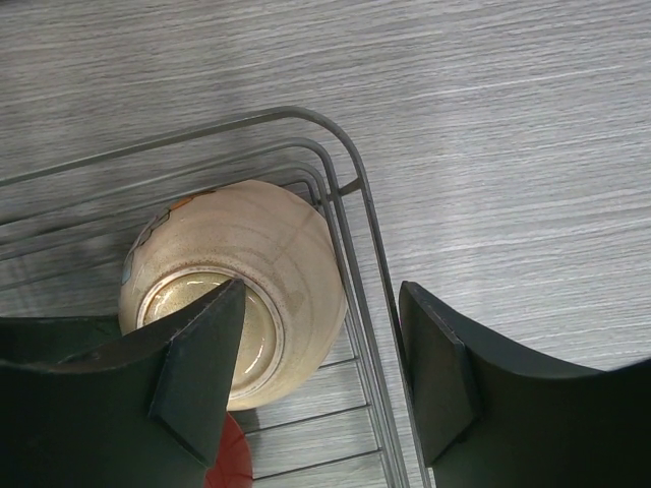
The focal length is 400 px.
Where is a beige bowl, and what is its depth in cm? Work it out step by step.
Location: (249, 231)
Endpoints: (151, 222), (329, 350)
Span in pixels = √((329 - 151)² + (350 - 222)²) = 219 px
Physical span ≈ 9.1 cm
Distance from the camera = focal length · physical span / span in pixels = 400 · 9.1 / 219 = 16.6 cm
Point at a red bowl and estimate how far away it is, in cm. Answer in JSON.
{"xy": [231, 472], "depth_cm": 20.5}
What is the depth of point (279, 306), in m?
0.150
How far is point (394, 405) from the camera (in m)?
0.255
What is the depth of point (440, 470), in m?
0.095
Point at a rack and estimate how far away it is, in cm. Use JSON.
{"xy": [331, 434], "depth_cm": 25.8}
